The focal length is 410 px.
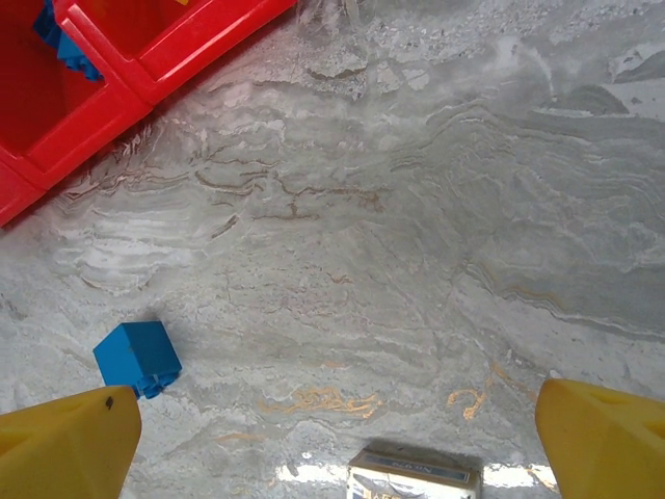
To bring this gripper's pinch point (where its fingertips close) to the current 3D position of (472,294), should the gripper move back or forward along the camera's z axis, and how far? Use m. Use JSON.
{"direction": "forward", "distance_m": 0.105}

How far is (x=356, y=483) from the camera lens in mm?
191

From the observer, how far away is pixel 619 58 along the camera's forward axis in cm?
18.4

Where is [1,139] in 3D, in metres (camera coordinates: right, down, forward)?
(-0.238, -0.079, 0.287)

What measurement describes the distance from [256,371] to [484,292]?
14.0 cm

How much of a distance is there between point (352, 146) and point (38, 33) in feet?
1.043

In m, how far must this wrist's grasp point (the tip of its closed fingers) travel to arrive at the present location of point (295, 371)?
0.146

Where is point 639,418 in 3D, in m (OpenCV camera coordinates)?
(0.054, 0.030, 0.070)

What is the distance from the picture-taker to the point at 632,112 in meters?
0.179

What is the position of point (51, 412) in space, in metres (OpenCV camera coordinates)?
(-0.054, 0.031, 0.077)

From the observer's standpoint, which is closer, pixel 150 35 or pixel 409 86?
pixel 409 86

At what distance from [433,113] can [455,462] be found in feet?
0.579

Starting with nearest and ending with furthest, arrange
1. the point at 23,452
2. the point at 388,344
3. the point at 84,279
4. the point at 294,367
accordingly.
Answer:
1. the point at 23,452
2. the point at 388,344
3. the point at 294,367
4. the point at 84,279

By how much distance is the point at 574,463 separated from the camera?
8.1 centimetres

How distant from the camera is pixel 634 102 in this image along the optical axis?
179 millimetres

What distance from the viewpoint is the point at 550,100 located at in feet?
0.636

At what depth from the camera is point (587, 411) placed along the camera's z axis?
0.076 m

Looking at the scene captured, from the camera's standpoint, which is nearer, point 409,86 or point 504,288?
point 504,288

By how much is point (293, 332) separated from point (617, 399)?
178 millimetres

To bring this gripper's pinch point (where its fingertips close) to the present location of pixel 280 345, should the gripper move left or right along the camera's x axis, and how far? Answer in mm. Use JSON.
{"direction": "left", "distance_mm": 33}

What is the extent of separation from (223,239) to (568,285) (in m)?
0.199

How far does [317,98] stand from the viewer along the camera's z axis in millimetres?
250

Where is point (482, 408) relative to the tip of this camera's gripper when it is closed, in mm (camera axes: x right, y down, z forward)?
(69, 39, 97)

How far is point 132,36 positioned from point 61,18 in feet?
0.126

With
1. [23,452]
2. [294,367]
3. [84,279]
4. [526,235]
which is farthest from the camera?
[84,279]

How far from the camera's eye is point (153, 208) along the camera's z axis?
298mm
